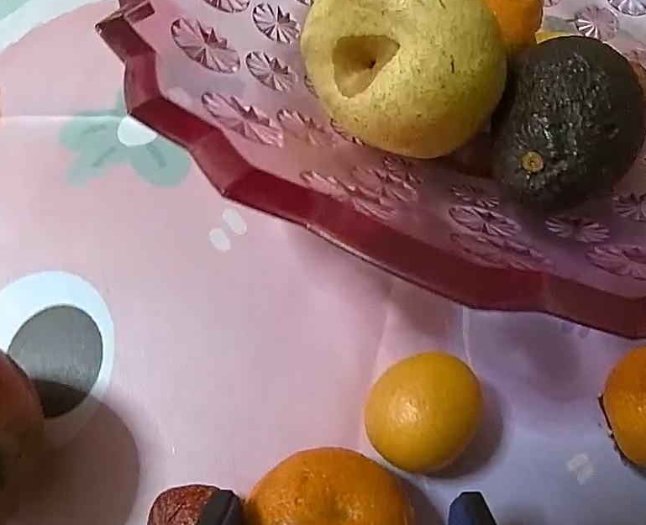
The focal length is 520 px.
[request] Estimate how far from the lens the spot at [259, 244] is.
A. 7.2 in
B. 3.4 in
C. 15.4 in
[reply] A
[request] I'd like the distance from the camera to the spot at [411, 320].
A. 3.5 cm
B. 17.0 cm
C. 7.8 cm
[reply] B
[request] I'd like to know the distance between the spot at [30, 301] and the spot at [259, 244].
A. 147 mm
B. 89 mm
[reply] B
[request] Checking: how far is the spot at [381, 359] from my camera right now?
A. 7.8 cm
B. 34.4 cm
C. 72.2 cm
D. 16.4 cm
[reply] D
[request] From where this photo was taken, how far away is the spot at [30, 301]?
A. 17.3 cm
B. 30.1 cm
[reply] A
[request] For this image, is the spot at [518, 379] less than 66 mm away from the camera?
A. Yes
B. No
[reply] B
